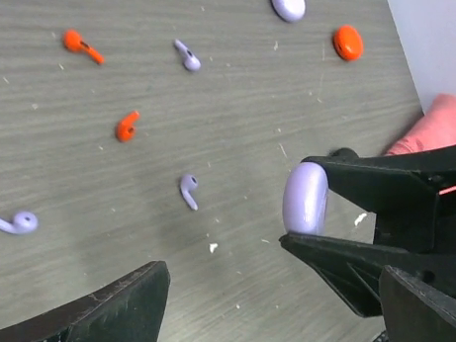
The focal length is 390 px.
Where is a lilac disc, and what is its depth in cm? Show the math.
Position in the image: (305, 196)
Edges: (301, 232), (309, 162)
Size in the image = sqrt((309 - 301)^2 + (232 - 162)^2) = 70 px
True size ≈ 4.2 cm
Depth = focal length * true size / size in the image = 390 * 4.2 / 70 = 23.4 cm
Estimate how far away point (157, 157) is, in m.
0.35
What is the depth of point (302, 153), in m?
0.47
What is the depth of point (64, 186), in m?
0.30
